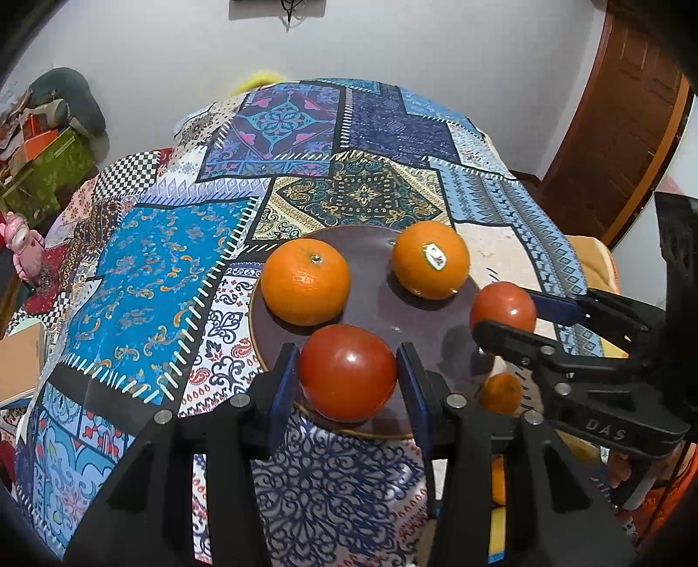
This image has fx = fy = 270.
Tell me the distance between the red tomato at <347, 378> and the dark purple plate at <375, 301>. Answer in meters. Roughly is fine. 0.12 metres
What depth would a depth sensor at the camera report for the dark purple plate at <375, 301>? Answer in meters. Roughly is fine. 0.22 metres
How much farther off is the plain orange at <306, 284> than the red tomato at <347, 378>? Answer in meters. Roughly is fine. 0.07 metres
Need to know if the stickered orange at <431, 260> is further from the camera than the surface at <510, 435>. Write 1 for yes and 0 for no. 1
